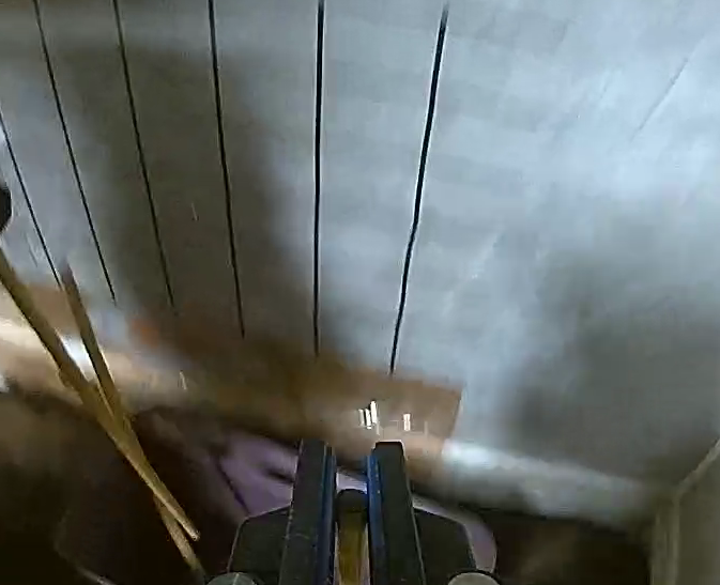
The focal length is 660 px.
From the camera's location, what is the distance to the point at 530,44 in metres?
0.196

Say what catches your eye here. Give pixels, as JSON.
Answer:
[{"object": "slim wooden utensil", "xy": [350, 571]}]

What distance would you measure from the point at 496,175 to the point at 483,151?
0.012 meters

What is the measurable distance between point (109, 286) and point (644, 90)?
0.947 ft

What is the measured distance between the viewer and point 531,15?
190 millimetres

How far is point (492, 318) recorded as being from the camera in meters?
0.293

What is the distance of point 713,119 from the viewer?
0.195 m

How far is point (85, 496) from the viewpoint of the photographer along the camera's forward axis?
0.284m

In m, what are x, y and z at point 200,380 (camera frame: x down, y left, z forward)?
(0.054, 0.098, 0.393)

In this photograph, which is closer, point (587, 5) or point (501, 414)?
point (587, 5)

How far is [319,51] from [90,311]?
0.237 metres

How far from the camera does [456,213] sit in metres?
0.255

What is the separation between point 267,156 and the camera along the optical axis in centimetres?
25.9

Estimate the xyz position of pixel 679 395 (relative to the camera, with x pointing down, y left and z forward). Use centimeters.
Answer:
(5.1, -15.9, 29.8)

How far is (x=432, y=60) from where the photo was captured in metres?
0.210

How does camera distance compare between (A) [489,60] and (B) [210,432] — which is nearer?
(A) [489,60]

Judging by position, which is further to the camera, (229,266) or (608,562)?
(608,562)

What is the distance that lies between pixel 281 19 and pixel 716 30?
0.145m
